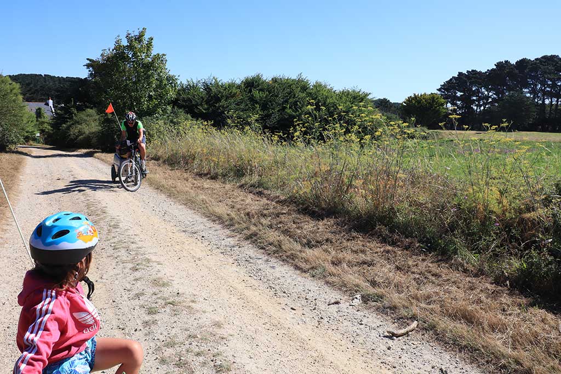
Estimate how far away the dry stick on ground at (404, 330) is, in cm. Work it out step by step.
Edge pixels: (387, 334), (418, 323)
True size ~ 30.3 cm
Size in the image = sqrt((418 - 387)**2 + (334 - 323)**2) = 33 px
Focal length ~ 430 px
Depth = focal length * true size / size in the image = 430 * 30.3 / 33 = 394.8 cm
